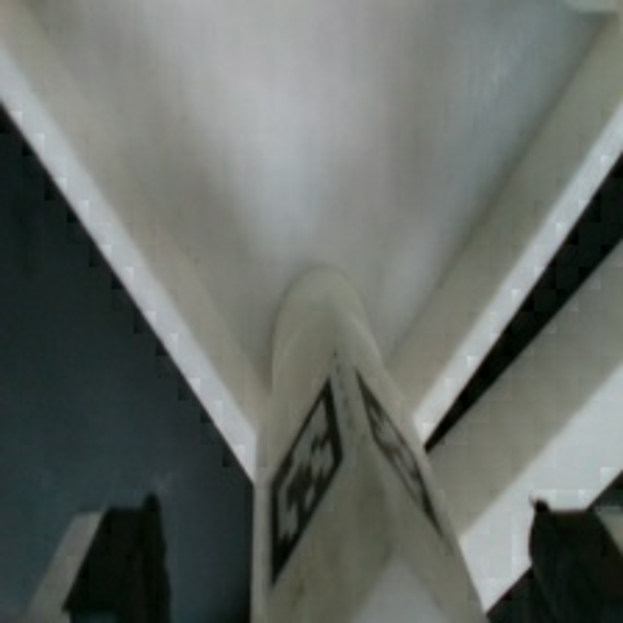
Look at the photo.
* **point [265, 229] depth (from camera):** 14.2 cm
* **point [465, 390] → point [265, 229] length:** 8.0 cm
* **lens-to-point [465, 390] distance:** 16.1 cm
* **camera range to point [109, 362]:** 14.6 cm
* **distance from camera to point [57, 332]:** 14.2 cm
